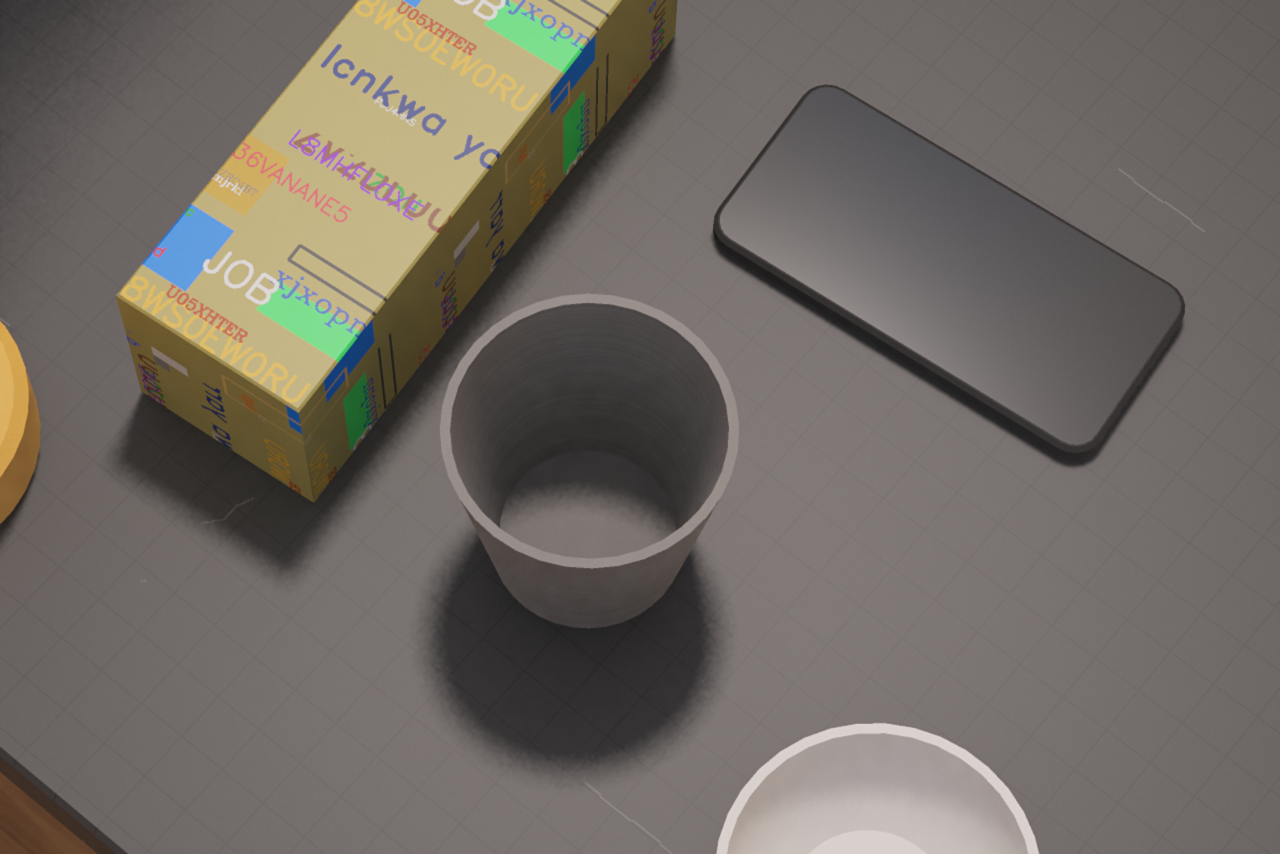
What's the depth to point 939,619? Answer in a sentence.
It's roughly 43.4 inches from the lens.
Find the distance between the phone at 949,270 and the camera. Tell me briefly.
Depth: 45.0 inches.
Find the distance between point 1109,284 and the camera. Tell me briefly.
Close to 44.9 inches.
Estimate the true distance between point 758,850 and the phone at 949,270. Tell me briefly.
Around 8.2 inches.
